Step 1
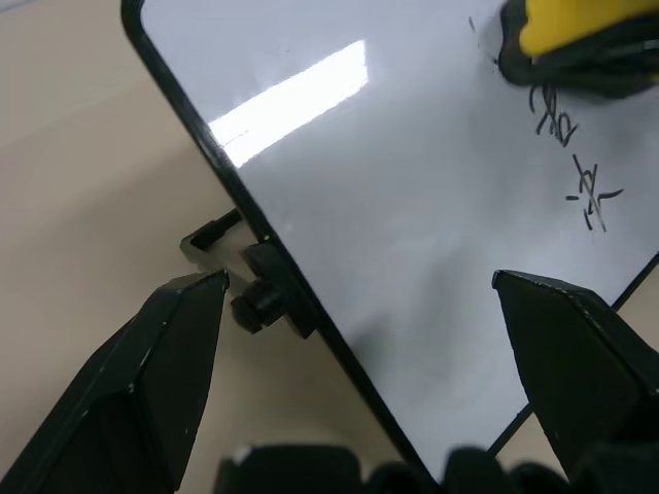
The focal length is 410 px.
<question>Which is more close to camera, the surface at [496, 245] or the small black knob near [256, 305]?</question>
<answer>the small black knob near [256, 305]</answer>
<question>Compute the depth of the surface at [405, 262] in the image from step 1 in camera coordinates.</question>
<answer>0.141 meters</answer>
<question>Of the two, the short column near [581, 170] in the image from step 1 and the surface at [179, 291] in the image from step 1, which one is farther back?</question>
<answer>the short column near [581, 170] in the image from step 1</answer>
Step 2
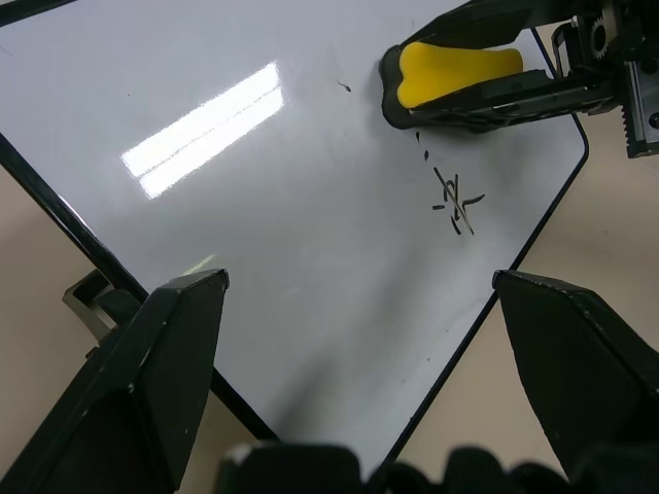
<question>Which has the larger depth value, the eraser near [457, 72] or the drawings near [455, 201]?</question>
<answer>the drawings</answer>
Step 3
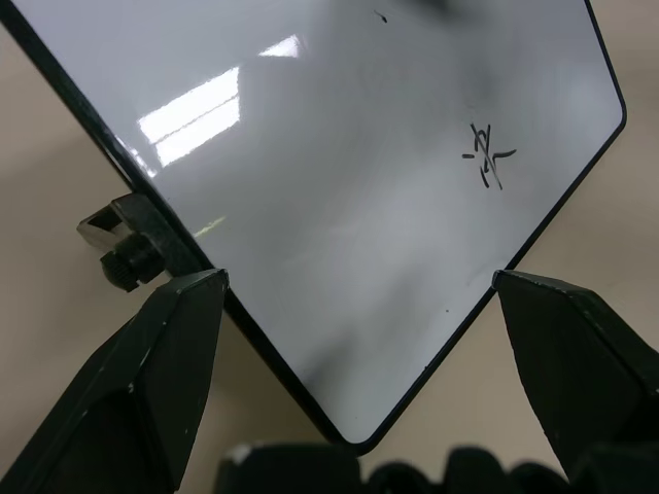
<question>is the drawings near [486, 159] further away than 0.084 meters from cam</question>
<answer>yes</answer>
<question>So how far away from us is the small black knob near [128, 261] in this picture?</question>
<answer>0.108 meters</answer>
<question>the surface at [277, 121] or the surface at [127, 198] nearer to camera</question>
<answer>the surface at [127, 198]</answer>
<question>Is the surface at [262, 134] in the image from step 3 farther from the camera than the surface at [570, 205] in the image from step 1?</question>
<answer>no</answer>
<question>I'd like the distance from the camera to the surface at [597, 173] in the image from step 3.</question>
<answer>0.239 meters</answer>
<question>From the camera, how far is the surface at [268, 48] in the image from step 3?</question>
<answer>0.135 meters</answer>
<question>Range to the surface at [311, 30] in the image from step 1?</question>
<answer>0.127 meters</answer>
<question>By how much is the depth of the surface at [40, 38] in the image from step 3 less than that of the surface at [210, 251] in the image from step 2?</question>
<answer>0.030 meters</answer>
